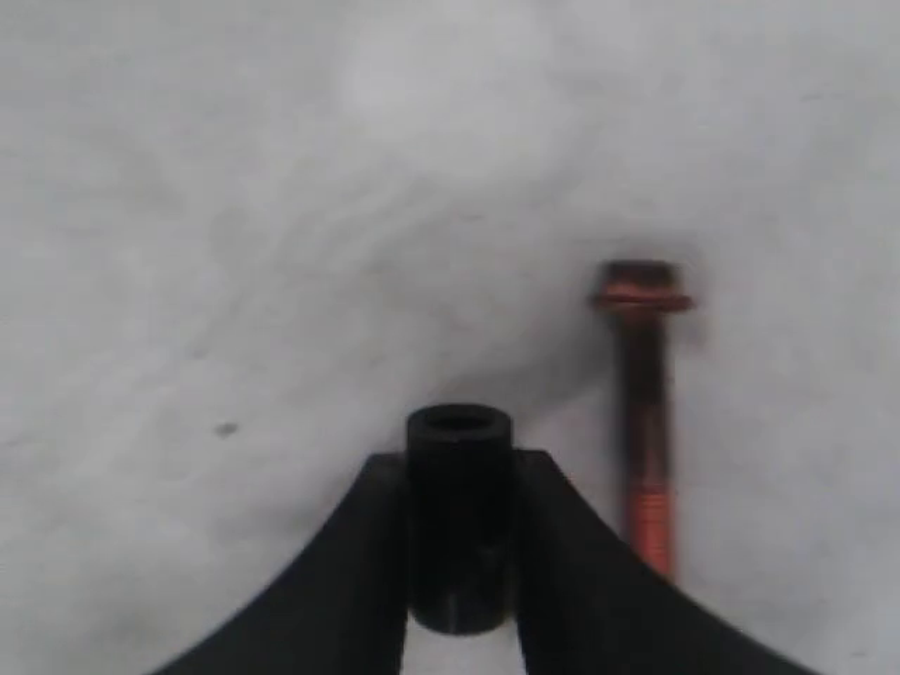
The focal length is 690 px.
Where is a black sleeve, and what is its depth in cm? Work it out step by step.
Position in the image: (460, 525)
Opposite edges: (461, 404), (461, 634)
Apparent size = 634 − 404 = 230 px
True size ≈ 3.6 cm
Distance = focal length × true size / apparent size = 690 × 3.6 / 230 = 10.8 cm
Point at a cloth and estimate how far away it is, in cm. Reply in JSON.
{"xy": [213, 211], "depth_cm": 13.8}
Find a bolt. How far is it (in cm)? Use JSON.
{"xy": [646, 408], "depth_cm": 14.8}
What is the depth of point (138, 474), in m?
0.138
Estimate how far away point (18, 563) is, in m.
0.135
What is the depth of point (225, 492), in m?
0.142
